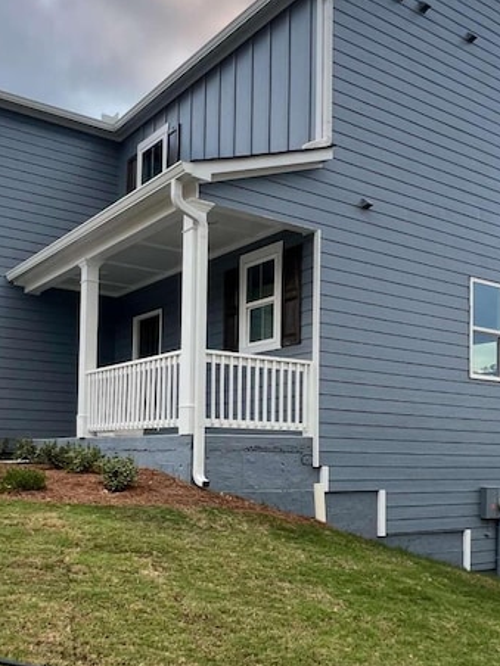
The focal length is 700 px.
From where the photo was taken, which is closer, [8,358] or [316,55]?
[316,55]

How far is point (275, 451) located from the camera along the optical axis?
8164mm

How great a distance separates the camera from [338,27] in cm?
963

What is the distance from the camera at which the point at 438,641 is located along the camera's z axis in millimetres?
4628

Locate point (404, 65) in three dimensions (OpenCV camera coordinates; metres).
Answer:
(2.10, -3.63, 10.40)

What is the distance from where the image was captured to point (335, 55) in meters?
9.53

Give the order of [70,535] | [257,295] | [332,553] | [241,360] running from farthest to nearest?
[257,295]
[241,360]
[332,553]
[70,535]

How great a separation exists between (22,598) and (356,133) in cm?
750

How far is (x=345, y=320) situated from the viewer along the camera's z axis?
9.04m

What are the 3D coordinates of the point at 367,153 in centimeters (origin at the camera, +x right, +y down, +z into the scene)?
(152, -230, 971)

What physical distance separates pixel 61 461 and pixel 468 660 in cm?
577

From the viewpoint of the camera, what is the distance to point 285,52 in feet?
32.7

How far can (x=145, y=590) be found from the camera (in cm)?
453

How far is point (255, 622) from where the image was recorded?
4.29 meters

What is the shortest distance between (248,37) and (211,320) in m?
4.03

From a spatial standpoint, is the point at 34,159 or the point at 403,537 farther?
the point at 34,159

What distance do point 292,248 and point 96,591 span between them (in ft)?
19.1

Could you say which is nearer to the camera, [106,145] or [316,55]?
[316,55]

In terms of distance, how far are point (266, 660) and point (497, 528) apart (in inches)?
299

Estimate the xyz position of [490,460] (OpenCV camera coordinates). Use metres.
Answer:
(3.52, 1.91, 10.39)

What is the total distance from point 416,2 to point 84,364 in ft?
22.6

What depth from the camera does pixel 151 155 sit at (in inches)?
498

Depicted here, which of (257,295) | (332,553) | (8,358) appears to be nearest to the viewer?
(332,553)
